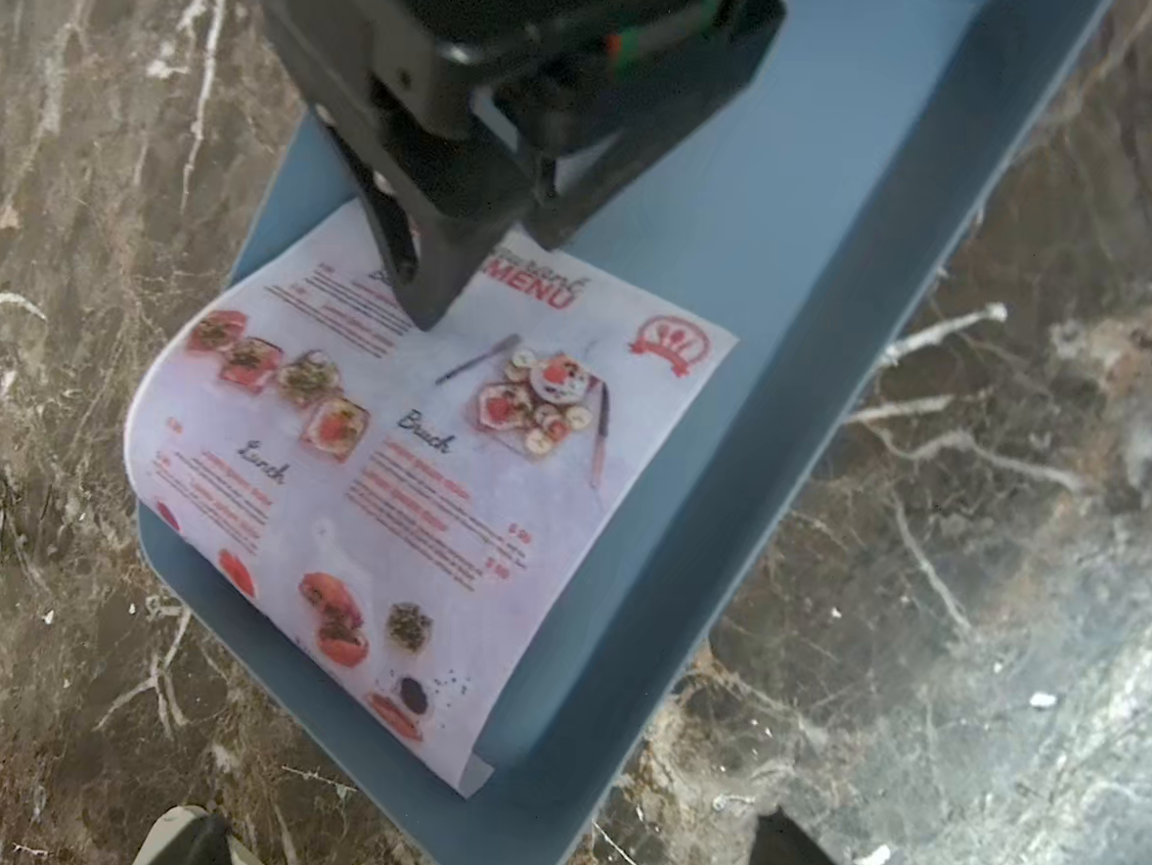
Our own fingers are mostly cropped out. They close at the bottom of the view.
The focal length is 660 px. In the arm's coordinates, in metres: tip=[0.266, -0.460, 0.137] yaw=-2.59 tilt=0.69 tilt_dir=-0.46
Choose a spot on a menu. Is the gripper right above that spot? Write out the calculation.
Menu: at (396, 475)
Spot straight below the gripper: (623, 712)
Offset right in the picture ≈ -0.051 m
Offset up in the picture ≈ 0.060 m
Picture right, in the arm's axes = (cos(yaw), sin(yaw)) = (cos(-2.59), sin(-2.59)) = (-0.852, -0.524)
Picture up, in the arm's axes = (-sin(yaw), cos(yaw)) = (0.524, -0.852)
Move = offset right · picture right + offset up · picture up = -0.051 · (-0.852, -0.524) + 0.060 · (0.524, -0.852) = (0.075, -0.024) m
New position = tip + move = (0.266, -0.460) + (0.075, -0.024) = (0.341, -0.484) m
Distance to move = √(0.075² + (-0.024)²) = 0.079 m
Lined up (within 0.02 m)? 0.079 ≥ 0.02, so no
